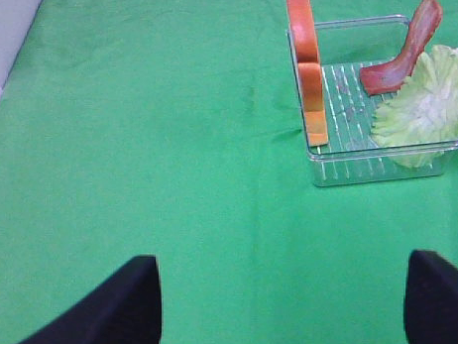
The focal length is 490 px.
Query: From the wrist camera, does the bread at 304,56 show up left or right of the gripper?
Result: Looks like right.
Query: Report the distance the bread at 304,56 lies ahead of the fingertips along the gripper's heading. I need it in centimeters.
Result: The bread at 304,56 is 30.1 centimeters ahead.
